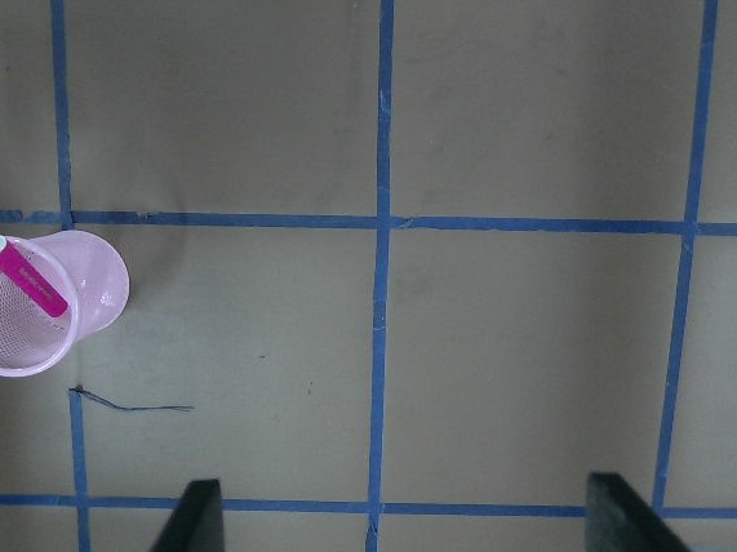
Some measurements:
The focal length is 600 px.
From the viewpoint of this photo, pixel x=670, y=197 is 0.465 m away.
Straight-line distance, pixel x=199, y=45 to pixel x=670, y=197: 0.375 m.
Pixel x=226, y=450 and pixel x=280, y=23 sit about 0.339 m from each other.
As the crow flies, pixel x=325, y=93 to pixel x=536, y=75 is 0.157 m.
